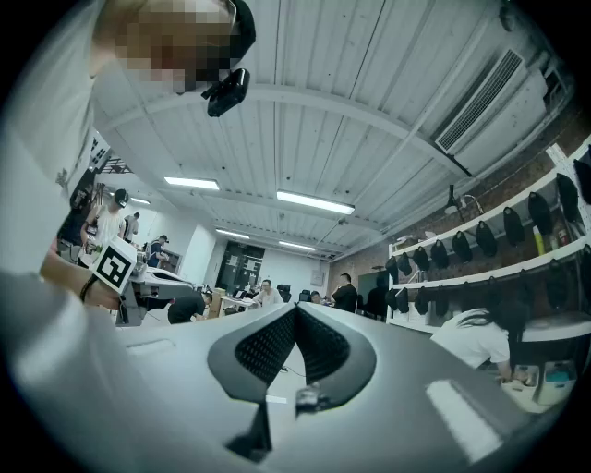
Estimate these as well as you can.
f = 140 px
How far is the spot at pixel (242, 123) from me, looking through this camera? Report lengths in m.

1.342 m

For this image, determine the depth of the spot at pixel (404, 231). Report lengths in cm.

217.5 cm

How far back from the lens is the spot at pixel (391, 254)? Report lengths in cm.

161.1 cm

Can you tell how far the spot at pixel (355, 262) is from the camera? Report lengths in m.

3.809 m

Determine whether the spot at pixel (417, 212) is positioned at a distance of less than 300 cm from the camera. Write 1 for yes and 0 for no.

1

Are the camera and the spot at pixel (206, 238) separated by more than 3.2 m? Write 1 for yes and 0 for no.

1

